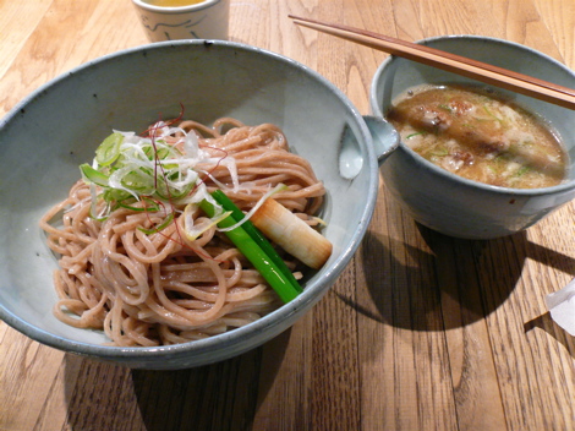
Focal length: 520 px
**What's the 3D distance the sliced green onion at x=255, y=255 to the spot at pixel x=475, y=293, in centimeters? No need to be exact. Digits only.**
14

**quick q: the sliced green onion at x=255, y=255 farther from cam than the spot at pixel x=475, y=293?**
No.

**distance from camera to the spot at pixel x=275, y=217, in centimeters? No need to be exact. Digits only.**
28

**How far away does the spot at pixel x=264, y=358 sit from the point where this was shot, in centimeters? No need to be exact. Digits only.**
29

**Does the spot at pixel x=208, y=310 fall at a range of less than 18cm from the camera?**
No.

